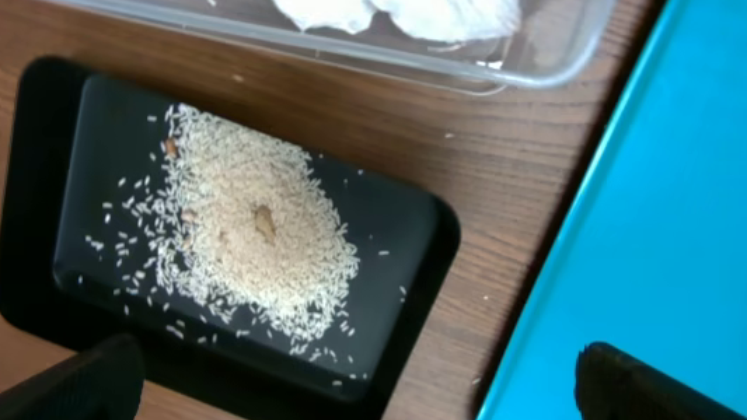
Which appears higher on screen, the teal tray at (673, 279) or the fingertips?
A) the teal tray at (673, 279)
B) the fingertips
A

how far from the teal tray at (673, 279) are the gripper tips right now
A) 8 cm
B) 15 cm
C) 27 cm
C

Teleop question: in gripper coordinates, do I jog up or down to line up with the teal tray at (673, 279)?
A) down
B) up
A

